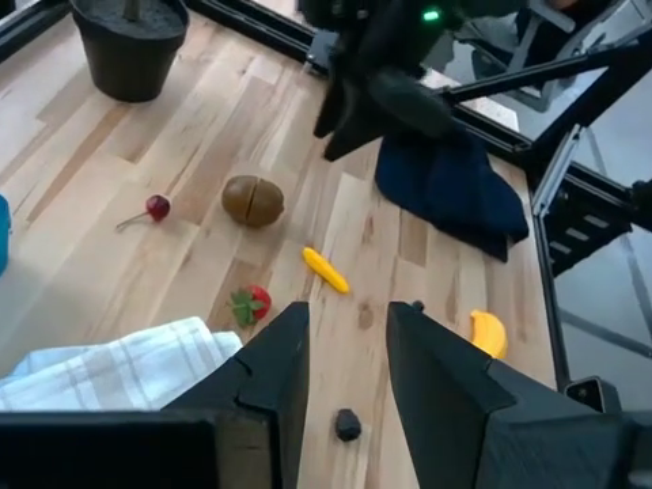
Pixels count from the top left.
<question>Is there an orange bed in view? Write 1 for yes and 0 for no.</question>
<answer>0</answer>
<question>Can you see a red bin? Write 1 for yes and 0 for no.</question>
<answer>0</answer>
<question>depth of the kiwi
Roughly is fine.</question>
<answer>It's 454 mm away.</answer>
<question>does the spot at pixel [495, 298] sit closer to the lens than the spot at pixel [616, 374] does
Write 1 for yes and 0 for no.</question>
<answer>1</answer>
<question>please estimate depth for the spot at pixel [442, 120]
Roughly is fine.</question>
<answer>About 299 mm from the camera.</answer>
